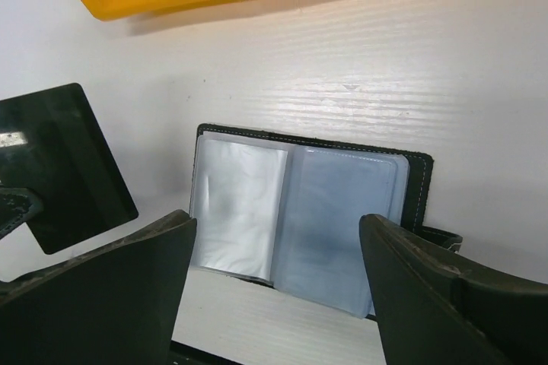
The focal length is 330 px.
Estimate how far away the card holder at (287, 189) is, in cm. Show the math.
Physical size ≈ 10.1 cm
Edge pixels: (313, 301), (335, 142)
Size in pixels = sqrt((335 - 313)^2 + (301 - 142)^2) = 161 px
Distance from the camera = focal length * physical size / size in pixels = 330 * 10.1 / 161 = 20.7 cm
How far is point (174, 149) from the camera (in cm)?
25.2
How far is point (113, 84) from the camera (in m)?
0.273
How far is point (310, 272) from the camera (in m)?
0.205
